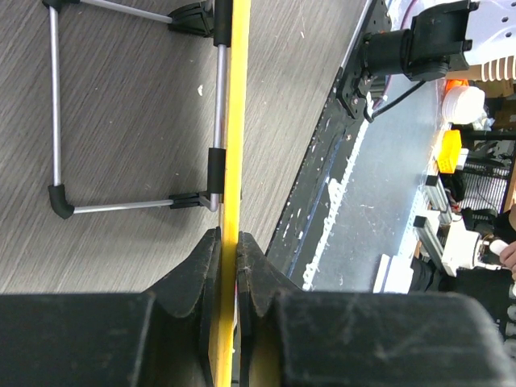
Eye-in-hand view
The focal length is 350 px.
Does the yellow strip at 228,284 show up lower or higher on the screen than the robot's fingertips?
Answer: lower
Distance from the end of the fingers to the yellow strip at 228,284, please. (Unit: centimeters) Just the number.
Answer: 2.9
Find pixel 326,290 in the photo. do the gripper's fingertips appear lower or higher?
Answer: higher
